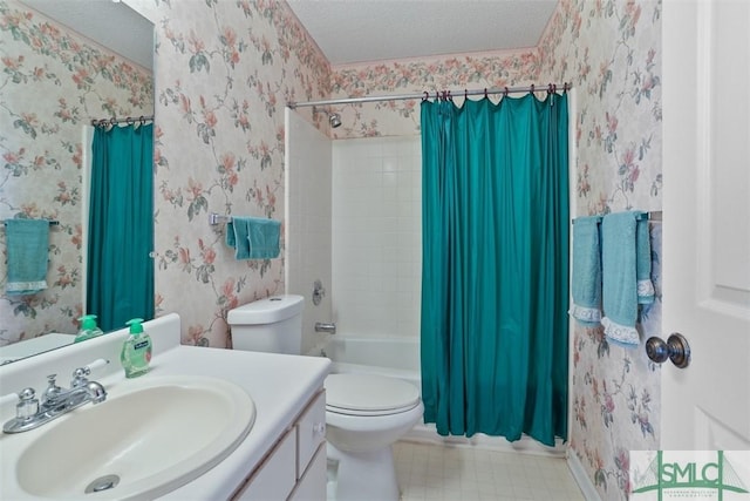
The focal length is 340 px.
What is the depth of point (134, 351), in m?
0.87
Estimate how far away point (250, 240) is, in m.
1.45
